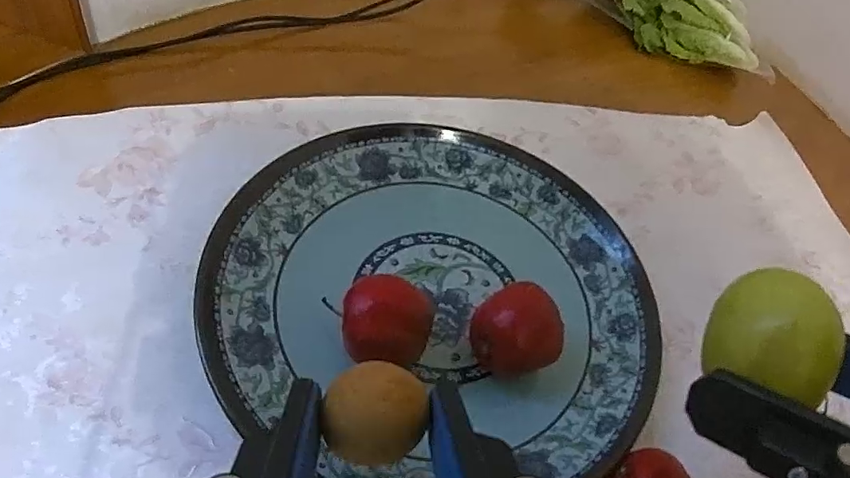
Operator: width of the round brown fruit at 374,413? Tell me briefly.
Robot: Close to 2.5 centimeters.
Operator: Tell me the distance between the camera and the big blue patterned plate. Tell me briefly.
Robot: Looks like 21.2 centimeters.
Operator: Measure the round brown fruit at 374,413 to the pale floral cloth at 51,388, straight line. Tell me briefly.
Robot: 12.8 centimeters
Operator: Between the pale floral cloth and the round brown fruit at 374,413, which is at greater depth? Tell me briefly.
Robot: The pale floral cloth lies farther out.
